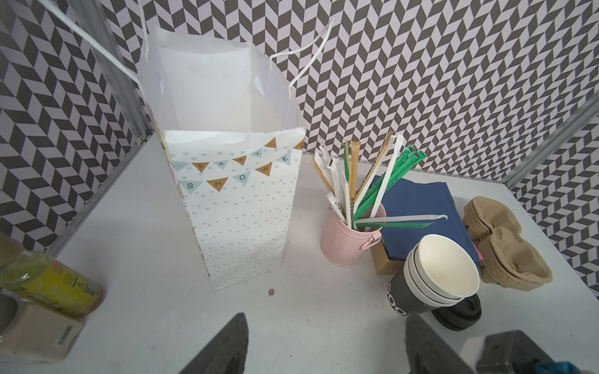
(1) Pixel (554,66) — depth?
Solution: 0.515 m
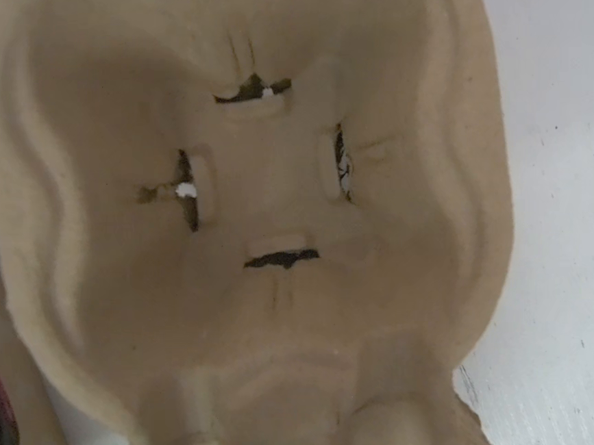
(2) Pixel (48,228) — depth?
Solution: 0.094 m
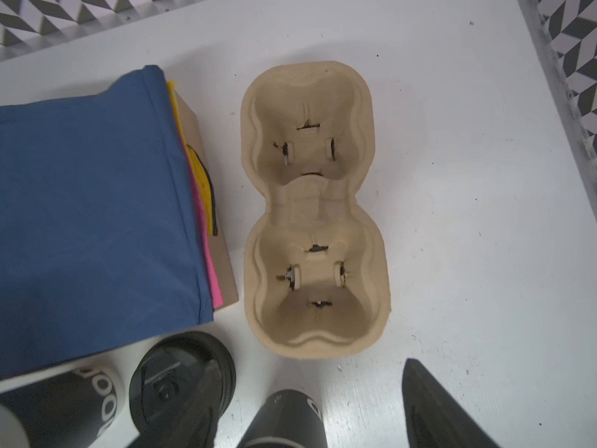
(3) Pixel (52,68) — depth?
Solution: 0.314 m
